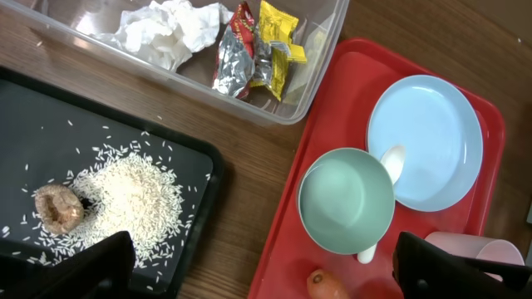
Prompt: Seen from the wrist camera, if the crumpled tissue located at (174, 20) were carried over to a box held by the gripper, which way would the crumpled tissue located at (174, 20) move, right or left?
Response: right

Prompt: To blur out the crumpled tissue located at (174, 20) for privacy, which half of the image can stay sharp, right or left?
Response: right

